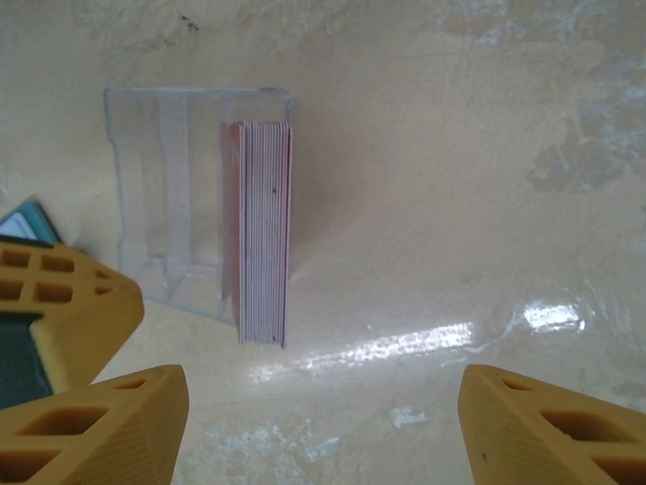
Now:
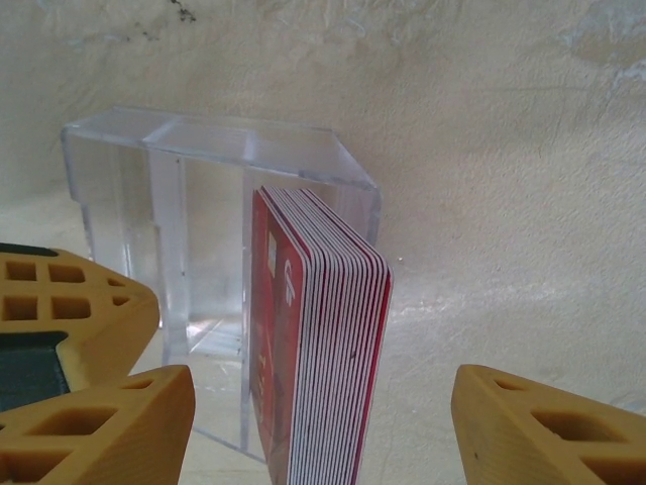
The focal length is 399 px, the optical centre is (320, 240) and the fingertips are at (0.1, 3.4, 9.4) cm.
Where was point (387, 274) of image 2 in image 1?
[288, 131]
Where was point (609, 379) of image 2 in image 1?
[514, 280]
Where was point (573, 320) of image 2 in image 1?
[479, 231]
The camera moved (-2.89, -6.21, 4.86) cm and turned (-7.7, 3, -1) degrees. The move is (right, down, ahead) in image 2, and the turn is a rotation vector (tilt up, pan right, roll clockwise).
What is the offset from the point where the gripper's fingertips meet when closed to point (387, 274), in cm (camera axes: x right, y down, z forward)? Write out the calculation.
Match in image 1: (288, 131)
Lens distortion: small
Without the rotation = (288, 131) rotated by (7.7, -3, 1) degrees = (267, 69)
Shift in y = 69 - 274 = -205 px
Pixels from centre = 69 - 240 = -171 px
Depth = (focal length * move down - pixels from centre * move ahead) / shift = (399 * (-6.21) - (-171) * 4.86) / (-205) = (-2477.79 - (-831.06)) / (-205) = -1646.73 / (-205) = 8.0 cm
Right of the camera = (x - centre x) * depth / focal length = (387 - 320) * 8.0 / 399 = 1.3 cm
Down from the camera = (y - centre y) * depth / focal length = (274 - 240) * 8.0 / 399 = 0.7 cm
From the fingertips = (right, down, depth) - fingertips = (1.3, 0.7, 8.0) - (0.1, 3.4, 9.4) = (1.2, -2.7, -1.4) cm
Between the fingers? no
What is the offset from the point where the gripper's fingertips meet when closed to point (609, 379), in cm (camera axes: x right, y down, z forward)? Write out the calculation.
Match in image 1: (514, 280)
Lens distortion: small
Without the rotation = (514, 280) rotated by (7.7, -3, 1) degrees = (488, 229)
Shift in y = 229 - 379 = -150 px
Pixels from centre = 229 - 240 = -11 px
Depth = (focal length * move down - pixels from centre * move ahead) / shift = (399 * (-6.21) - (-11) * 4.86) / (-150) = (-2477.79 - (-53.46)) / (-150) = -2424.33 / (-150) = 16.2 cm
Right of the camera: about 11.9 cm
Down from the camera: about 5.7 cm
From the fingertips = (right, down, depth) - fingertips = (11.9, 5.7, 16.2) - (0.1, 3.4, 9.4) = (11.8, 2.3, 6.8) cm
Between the fingers? no
